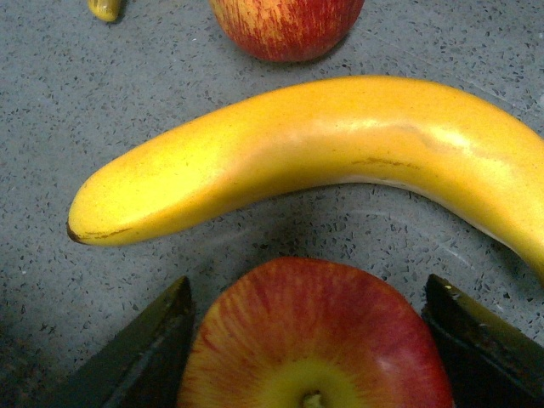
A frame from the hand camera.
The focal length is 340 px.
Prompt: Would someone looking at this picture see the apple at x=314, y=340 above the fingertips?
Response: no

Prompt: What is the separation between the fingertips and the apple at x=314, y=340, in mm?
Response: 31

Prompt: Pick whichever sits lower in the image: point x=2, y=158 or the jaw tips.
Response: the jaw tips

